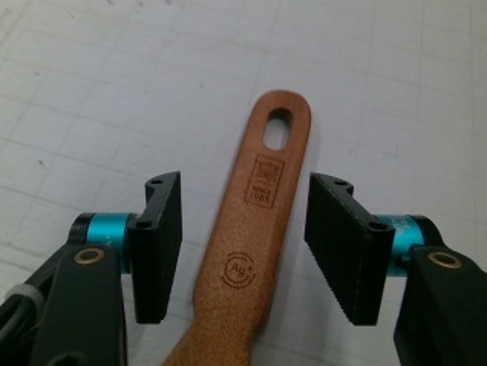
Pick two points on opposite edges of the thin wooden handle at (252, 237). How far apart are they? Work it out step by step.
True span ≈ 2.5 cm
Endpoints: (214, 224), (281, 247)
Span in the image = √((281 − 214)² + (247 − 224)²) = 71 px
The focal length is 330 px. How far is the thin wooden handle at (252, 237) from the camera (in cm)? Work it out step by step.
Distance from the camera = focal length × true span / span in the image = 330 × 2.5 / 71 = 11.6 cm
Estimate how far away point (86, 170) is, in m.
0.135
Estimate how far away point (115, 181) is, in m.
0.133
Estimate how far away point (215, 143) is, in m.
0.140
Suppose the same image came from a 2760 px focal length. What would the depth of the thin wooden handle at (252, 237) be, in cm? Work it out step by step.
Distance from the camera = focal length × true span / span in the image = 2760 × 2.5 / 71 = 97.2 cm
